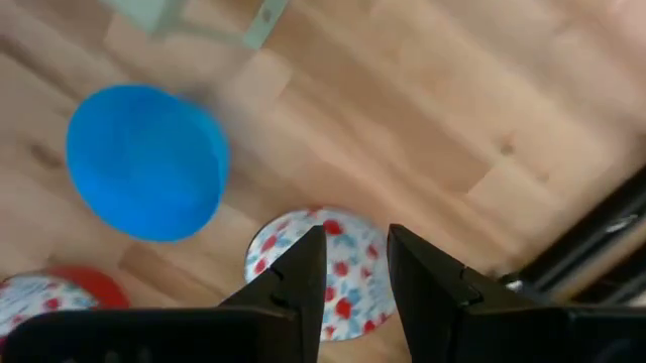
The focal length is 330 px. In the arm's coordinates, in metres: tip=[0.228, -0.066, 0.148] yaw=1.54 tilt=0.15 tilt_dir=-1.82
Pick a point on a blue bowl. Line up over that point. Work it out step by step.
Blue bowl: at (146, 162)
Going straight down, the gripper lands at: (372, 141)
Error right in the image ≈ -0.192 m
Error up in the image ≈ -0.022 m
Image right, in the arm's axes = (cos(yaw), sin(yaw)) = (cos(1.54), sin(1.54)) = (0.031, 1.000)
Image up, in the arm's axes = (-sin(yaw), cos(yaw)) = (-1.000, 0.031)
Move = error right * image right + error up * image up = -0.192 * (0.031, 1.000) + (-0.022) * (-1.000, 0.031) = (0.016, -0.193) m
Target = tip + move = (0.228, -0.066) + (0.016, -0.193) = (0.244, -0.259) m
Length of the move = sqrt(0.016^2 + (-0.193)^2) = 0.194 m
Lined up to begin with (within 0.02 m)? 0.194 >= 0.02, so no
